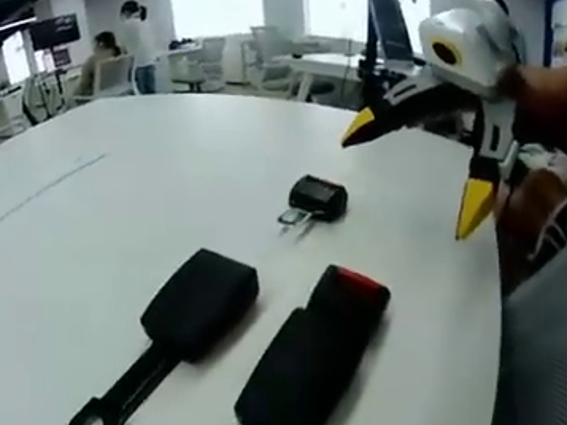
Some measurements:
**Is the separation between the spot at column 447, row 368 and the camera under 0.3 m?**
Yep.

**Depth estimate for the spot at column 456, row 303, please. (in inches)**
10.2 in.

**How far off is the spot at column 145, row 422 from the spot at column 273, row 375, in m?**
0.083 m.

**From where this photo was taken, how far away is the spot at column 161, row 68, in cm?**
347.8 cm.

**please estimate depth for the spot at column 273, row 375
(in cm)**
16.1 cm.

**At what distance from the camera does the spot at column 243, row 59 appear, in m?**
3.406 m.

